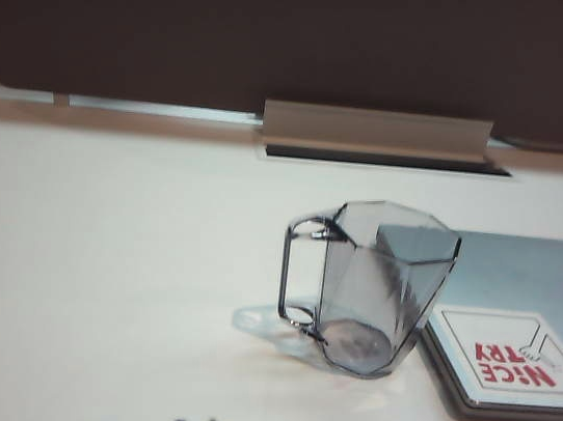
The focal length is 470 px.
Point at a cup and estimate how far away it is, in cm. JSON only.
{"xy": [380, 324], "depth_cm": 29.3}
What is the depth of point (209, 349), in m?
0.329
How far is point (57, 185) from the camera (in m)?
0.512
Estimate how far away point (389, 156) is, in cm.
71.6
